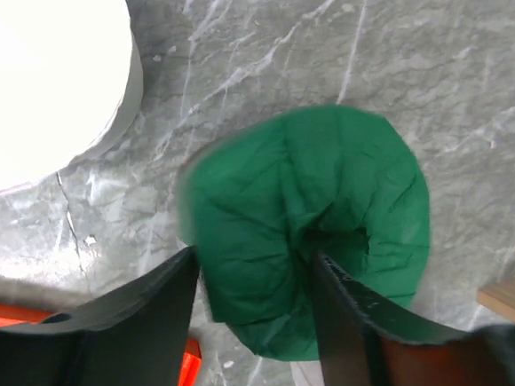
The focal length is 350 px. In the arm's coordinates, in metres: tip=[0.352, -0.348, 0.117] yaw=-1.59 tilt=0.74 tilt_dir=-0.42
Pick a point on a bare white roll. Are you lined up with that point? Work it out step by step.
Bare white roll: at (58, 57)
Where the gripper would land if lowered vertically: (253, 256)
Gap right in the picture ≈ -0.065 m
Gap up in the picture ≈ 0.075 m
Picture right, in the arm's axes = (cos(yaw), sin(yaw)) = (cos(-1.59), sin(-1.59)) = (-0.019, -1.000)
Picture up, in the arm's axes = (-sin(yaw), cos(yaw)) = (1.000, -0.019)
Move = gap right · picture right + gap up · picture up = -0.065 · (-0.019, -1.000) + 0.075 · (1.000, -0.019) = (0.076, 0.064) m
Goal = tip + move = (0.352, -0.348) + (0.076, 0.064) = (0.428, -0.284) m
Length of the move = √(0.076² + 0.064²) = 0.099 m
Lined up (within 0.02 m)? 0.099 ≥ 0.02, so no
